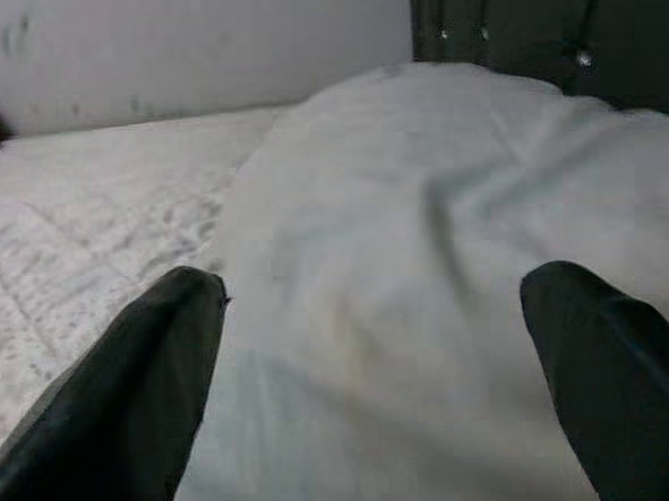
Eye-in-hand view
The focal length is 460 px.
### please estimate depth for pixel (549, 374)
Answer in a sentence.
The scene depth at pixel (549, 374) is 9.3 cm.

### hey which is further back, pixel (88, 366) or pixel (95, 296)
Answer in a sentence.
Comparing how far pixel (88, 366) and pixel (95, 296) are from the camera, the farther is pixel (95, 296).

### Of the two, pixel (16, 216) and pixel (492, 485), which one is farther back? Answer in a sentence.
Of pixel (16, 216) and pixel (492, 485), the one sitting further away is pixel (16, 216).

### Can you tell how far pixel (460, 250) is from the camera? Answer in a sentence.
As far as I can tell, pixel (460, 250) is 15.2 cm from the camera.

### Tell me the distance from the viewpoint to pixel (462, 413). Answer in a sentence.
Seen from the camera, pixel (462, 413) lies at a depth of 12.4 cm.

